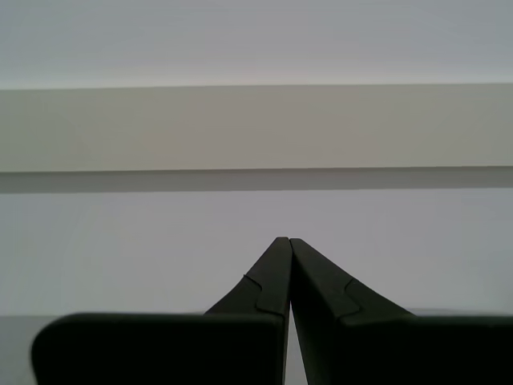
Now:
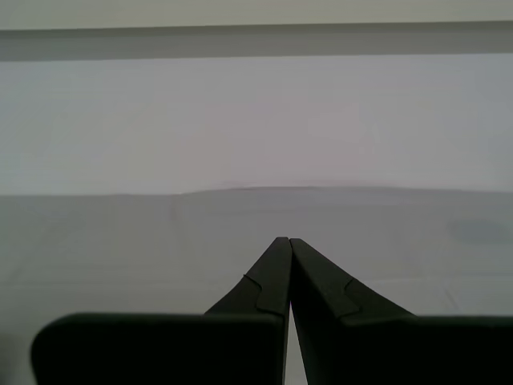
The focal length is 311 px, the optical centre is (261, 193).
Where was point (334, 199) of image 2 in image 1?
hidden
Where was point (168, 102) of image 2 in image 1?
[173, 229]
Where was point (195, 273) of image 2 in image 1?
out of view
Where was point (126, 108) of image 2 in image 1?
[132, 235]
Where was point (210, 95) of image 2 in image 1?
[212, 223]
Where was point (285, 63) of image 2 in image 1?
[282, 197]
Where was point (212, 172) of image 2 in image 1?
[212, 293]
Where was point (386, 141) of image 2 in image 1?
[381, 264]
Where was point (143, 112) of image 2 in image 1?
[148, 238]
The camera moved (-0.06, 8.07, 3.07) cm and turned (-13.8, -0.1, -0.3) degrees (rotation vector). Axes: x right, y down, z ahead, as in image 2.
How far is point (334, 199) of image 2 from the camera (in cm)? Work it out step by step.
Same point in image 1: hidden, so can't triangulate
Depth ≈ 53.7 cm
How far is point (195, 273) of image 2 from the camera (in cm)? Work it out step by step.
Same point in image 1: out of view, so can't triangulate
Depth ≈ 42.2 cm
